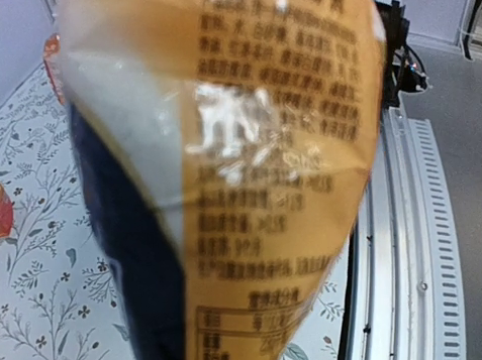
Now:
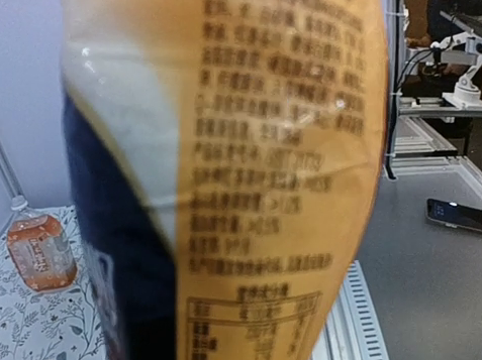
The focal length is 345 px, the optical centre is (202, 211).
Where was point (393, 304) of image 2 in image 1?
[464, 172]
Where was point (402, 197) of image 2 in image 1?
[479, 78]
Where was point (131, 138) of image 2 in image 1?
moved
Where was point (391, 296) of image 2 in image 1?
[462, 165]
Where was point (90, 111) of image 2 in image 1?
on the gripper
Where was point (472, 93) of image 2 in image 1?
out of view
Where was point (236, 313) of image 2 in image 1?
moved
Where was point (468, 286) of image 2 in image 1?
out of view
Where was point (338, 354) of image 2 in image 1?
[402, 207]
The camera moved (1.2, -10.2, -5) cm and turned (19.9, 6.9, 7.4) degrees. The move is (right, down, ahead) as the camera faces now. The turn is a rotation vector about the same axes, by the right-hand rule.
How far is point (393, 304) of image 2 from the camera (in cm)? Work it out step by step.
In image 1: (464, 172)
Lens distortion: too large to triangulate
Depth by eye ~ 47.3 cm
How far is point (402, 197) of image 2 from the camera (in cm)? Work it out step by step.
In image 1: (479, 78)
Lens distortion: too large to triangulate
Depth by eye ~ 68.5 cm
